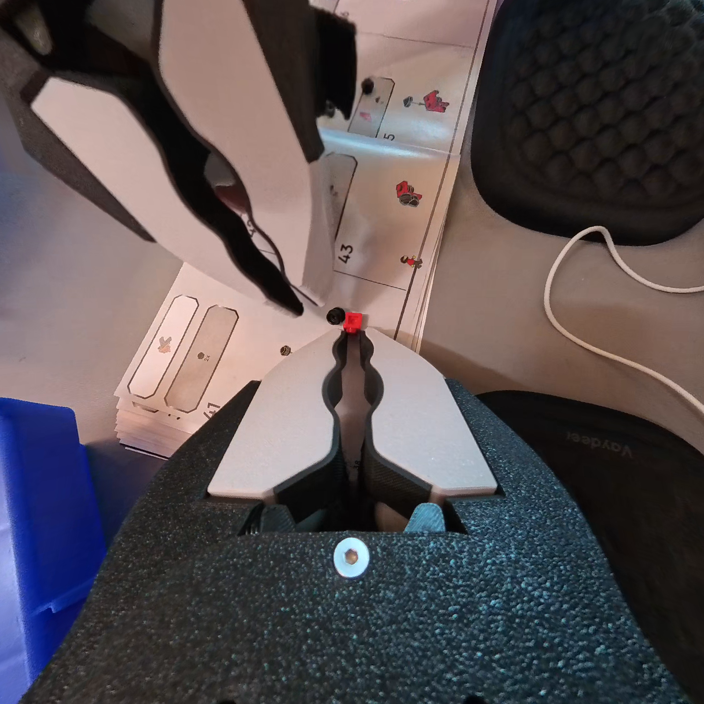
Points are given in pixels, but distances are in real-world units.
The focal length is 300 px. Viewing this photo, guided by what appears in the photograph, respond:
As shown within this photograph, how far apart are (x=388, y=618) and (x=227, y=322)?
0.140 m

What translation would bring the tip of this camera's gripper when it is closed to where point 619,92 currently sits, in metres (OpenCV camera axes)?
(0.141, -0.128, 0.012)

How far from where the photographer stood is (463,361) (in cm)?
14.4

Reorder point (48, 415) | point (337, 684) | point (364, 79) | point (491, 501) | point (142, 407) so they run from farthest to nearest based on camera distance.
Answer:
1. point (364, 79)
2. point (142, 407)
3. point (48, 415)
4. point (491, 501)
5. point (337, 684)

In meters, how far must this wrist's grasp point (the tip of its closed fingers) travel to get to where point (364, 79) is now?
0.169

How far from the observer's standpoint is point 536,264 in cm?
15.5

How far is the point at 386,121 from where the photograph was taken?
0.586 ft

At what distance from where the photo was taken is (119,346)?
15.1 centimetres

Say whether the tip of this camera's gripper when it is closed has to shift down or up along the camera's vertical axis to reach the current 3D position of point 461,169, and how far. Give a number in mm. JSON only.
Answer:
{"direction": "up", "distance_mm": 97}

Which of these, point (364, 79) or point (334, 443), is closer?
point (334, 443)

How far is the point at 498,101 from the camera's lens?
0.162 metres

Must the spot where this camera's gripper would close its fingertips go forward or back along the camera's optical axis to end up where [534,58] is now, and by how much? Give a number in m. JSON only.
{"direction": "forward", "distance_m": 0.020}

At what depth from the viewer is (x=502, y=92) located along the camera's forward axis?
16.2 cm

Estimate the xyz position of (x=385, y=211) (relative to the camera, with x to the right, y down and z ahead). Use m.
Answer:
(0.018, -0.078, 0.164)

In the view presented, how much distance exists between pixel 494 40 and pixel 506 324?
0.579 feet

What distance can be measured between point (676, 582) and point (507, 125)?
0.209 meters

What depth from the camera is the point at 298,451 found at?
0.238ft

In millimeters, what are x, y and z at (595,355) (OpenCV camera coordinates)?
(117, 2, 142)

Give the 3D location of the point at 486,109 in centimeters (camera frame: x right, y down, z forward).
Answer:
(7.5, -13.6, 16.6)

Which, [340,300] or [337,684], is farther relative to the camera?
[340,300]

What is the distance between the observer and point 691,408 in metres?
0.135

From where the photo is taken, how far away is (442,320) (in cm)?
14.9

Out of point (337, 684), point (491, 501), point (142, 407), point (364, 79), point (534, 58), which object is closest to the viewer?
point (337, 684)

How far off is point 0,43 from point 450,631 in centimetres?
15.1

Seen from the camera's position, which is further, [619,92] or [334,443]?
[619,92]

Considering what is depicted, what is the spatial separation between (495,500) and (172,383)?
146mm

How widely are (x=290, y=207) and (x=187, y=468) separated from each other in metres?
0.077
